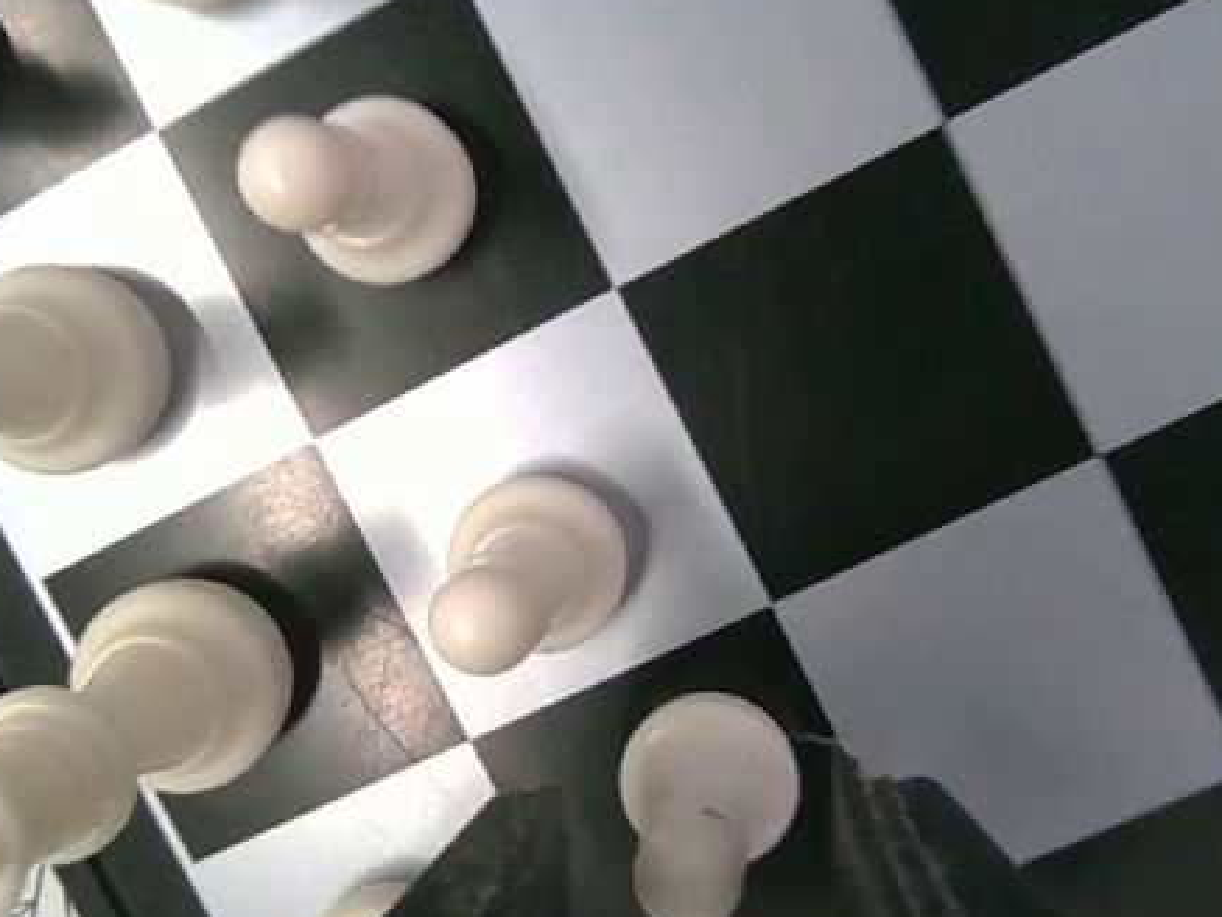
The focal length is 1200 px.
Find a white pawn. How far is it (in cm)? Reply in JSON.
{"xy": [708, 789], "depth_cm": 10.3}
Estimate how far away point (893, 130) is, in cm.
10.3
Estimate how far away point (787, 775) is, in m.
0.106
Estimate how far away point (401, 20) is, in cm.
10.6
